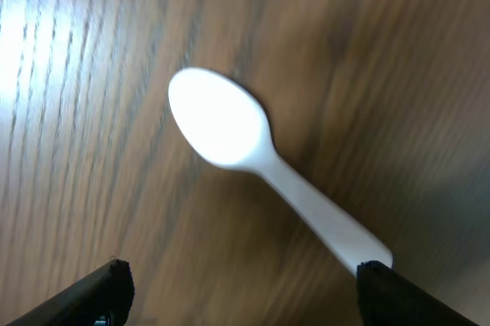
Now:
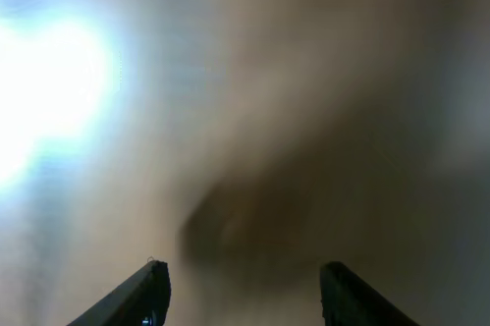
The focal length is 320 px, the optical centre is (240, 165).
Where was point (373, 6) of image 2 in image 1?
[440, 25]
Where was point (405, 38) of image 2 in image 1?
[452, 49]
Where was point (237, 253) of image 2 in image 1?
[322, 168]
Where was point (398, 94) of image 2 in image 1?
[441, 82]
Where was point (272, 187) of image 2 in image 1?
[356, 125]
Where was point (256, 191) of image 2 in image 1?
[347, 126]
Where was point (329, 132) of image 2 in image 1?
[398, 96]
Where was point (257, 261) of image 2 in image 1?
[333, 177]
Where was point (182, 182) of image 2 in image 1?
[306, 108]
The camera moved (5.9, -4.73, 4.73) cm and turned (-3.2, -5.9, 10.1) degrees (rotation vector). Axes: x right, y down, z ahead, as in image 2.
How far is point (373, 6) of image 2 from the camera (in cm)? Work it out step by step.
In image 1: (440, 25)
Lens distortion: small
Without the rotation = (440, 25) rotated by (3.2, 5.9, -10.1) degrees = (463, -48)
Parallax in x = 463 - 373 = 90 px
Pixels from centre = 463 - 240 = 223 px
Depth = (focal length * move right - pixels from centre * move ahead) / parallax = (320 * 5.9 - 223 * 4.73) / 90 = (1888 - 1054.79) / 90 = 833.21 / 90 = 9.3 cm
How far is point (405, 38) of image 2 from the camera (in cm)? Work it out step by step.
In image 1: (452, 49)
Lens distortion: small
Without the rotation = (452, 49) rotated by (3.2, 5.9, -10.1) degrees = (481, -24)
Parallax in x = 481 - 405 = 76 px
Pixels from centre = 481 - 240 = 241 px
Depth = (focal length * move right - pixels from centre * move ahead) / parallax = (320 * 5.9 - 241 * 4.73) / 76 = (1888 - 1139.93) / 76 = 748.07 / 76 = 9.8 cm
